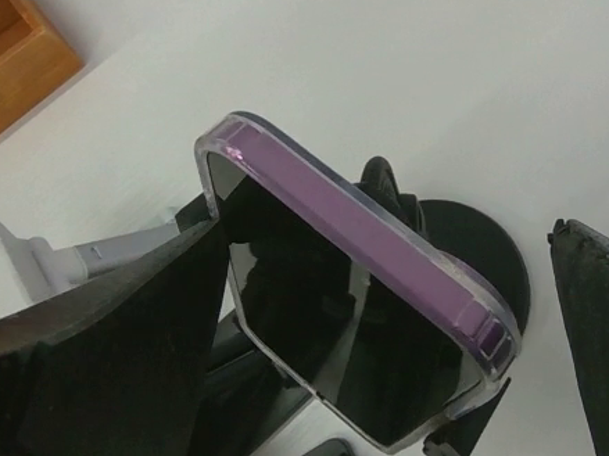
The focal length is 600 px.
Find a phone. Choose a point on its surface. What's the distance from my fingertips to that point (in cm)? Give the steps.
Where the fingertips would meet: at (388, 231), depth ~ 15.0 cm
Phone: at (366, 311), depth ~ 12.6 cm
Ahead = object depth - fingertip depth = 12.6 - 15.0 = -2.4 cm
Right of the fingertips ~ -0.4 cm
Down from the fingertips ~ 1.4 cm
Distance = sqrt(ahead**2 + right**2 + down**2) = sqrt((-2.4)**2 + (-0.4)**2 + 1.4**2) = 2.8 cm
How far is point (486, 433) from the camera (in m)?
0.32
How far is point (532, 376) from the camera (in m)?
0.33
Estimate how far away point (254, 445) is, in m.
0.33
